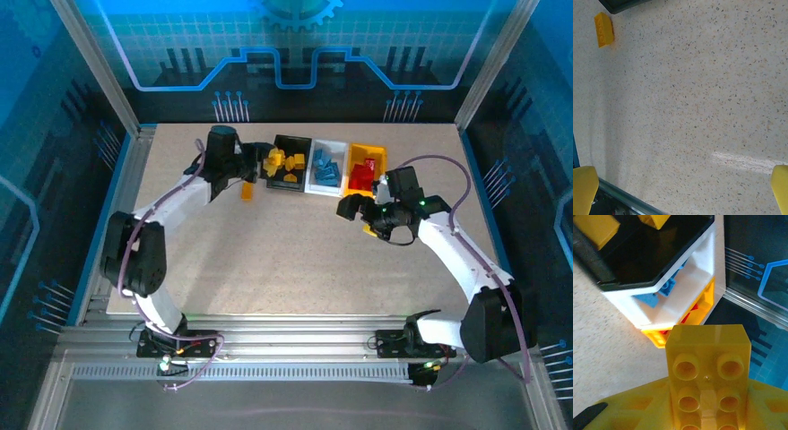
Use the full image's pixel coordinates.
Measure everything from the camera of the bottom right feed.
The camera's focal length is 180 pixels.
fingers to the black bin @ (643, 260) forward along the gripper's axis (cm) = 16
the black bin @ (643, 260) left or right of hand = left
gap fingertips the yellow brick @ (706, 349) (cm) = 3
